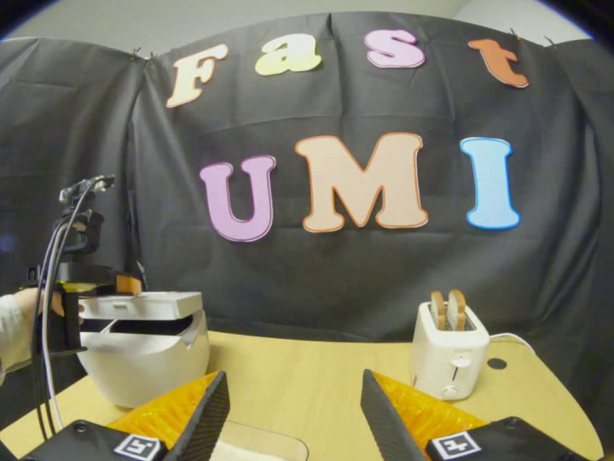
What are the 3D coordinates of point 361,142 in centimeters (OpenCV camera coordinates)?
(15.7, -29.4, 75.5)

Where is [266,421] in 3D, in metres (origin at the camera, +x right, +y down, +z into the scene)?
(-0.073, 0.390, 0.379)

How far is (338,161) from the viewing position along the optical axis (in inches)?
30.40

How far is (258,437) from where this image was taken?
0.333m

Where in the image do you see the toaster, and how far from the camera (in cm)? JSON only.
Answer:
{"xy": [448, 353], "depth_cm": 38.6}

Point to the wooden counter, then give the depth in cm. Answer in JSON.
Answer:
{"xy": [307, 379], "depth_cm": 52.0}

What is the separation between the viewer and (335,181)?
78.1cm

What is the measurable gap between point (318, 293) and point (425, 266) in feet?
1.114

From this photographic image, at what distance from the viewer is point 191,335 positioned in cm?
44.7

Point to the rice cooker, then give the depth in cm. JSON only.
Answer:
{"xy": [144, 353], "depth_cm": 32.1}

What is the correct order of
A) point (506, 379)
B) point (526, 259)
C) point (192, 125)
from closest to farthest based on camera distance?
point (506, 379), point (526, 259), point (192, 125)

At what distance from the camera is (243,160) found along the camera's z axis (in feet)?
2.800

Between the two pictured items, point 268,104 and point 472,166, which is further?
point 268,104

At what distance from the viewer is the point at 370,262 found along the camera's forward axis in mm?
776

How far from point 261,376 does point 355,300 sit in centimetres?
38.9

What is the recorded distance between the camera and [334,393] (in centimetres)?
46.7

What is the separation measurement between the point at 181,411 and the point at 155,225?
0.993 metres

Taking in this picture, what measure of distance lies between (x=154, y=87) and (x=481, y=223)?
138.7 centimetres

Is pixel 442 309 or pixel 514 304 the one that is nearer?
pixel 442 309

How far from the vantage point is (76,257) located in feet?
0.864
